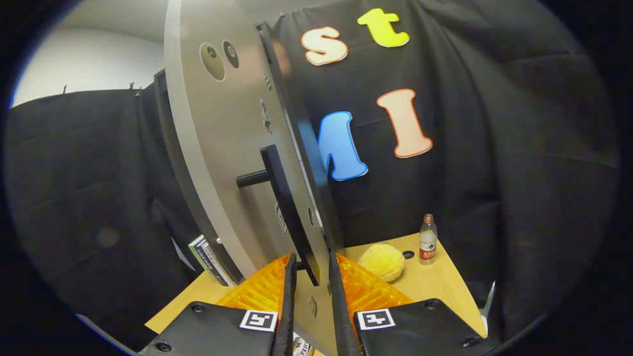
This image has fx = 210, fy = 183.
Let me know the depth of point (405, 51). [millimetres]
585 mm, roughly.
is the camera less than 1400 mm away from point (144, 206)
True or false?
true
Find the distance between point (169, 269) and the camera. [millimetres]
Roughly 755 mm from the viewpoint.
What's the spatial distance between point (425, 188) and point (380, 214), in millimetres?
Straight line: 191 mm.
Estimate how far from the lens point (451, 95) is. [millimetres]
About 585 mm from the camera.
At what distance from the camera does point (380, 214) appear, in millimetres?
Looks like 708 mm.
